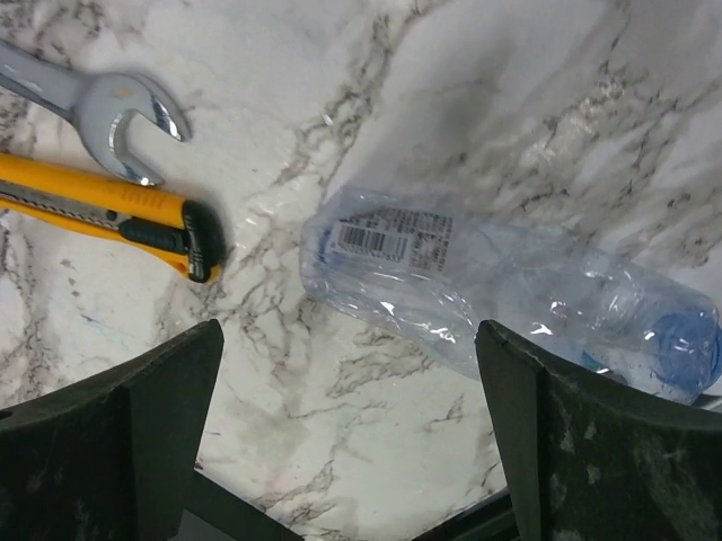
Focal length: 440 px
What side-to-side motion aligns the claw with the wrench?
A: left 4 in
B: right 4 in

A: left 4 in

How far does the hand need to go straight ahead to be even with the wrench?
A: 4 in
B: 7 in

A: 4 in

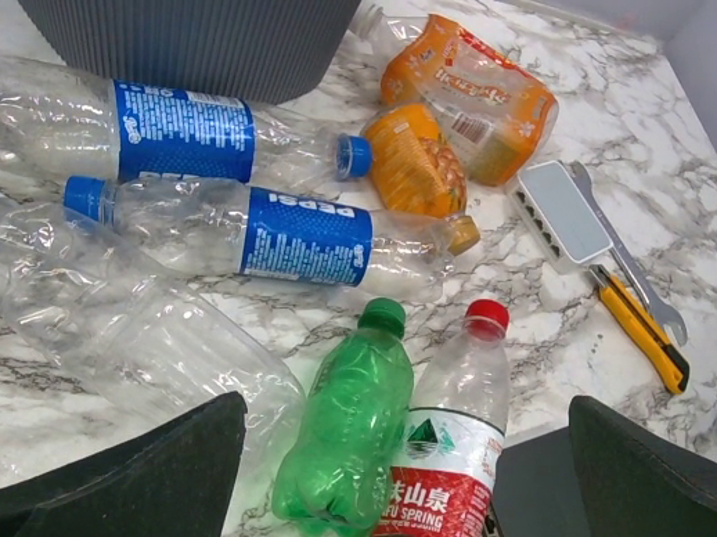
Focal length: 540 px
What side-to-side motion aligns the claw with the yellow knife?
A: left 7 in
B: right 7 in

B: right 7 in

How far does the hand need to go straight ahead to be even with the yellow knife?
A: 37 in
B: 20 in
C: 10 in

C: 10 in

